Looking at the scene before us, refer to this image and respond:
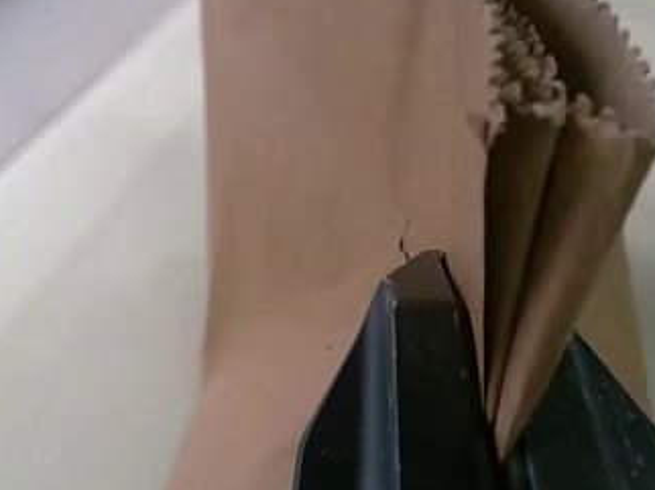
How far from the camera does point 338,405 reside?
0.066 m

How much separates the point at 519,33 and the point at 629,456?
3.6cm

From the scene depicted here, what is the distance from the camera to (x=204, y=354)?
234mm

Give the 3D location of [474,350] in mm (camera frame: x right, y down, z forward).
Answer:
(13, 9, 69)

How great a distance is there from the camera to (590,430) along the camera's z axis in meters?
0.063

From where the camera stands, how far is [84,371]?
23.5 centimetres

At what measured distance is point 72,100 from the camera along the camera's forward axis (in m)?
0.357

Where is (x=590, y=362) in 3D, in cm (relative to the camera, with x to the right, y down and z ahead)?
(2.3, 1.0, 6.9)

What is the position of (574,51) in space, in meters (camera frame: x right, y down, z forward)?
(0.020, -0.016, 0.066)

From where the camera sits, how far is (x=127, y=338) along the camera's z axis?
24.4 centimetres

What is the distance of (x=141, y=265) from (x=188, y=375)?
5.5 centimetres

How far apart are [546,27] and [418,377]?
1.24 inches

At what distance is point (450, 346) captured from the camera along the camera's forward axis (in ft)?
0.224

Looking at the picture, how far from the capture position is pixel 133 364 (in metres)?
0.235

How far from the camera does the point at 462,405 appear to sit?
2.50 inches
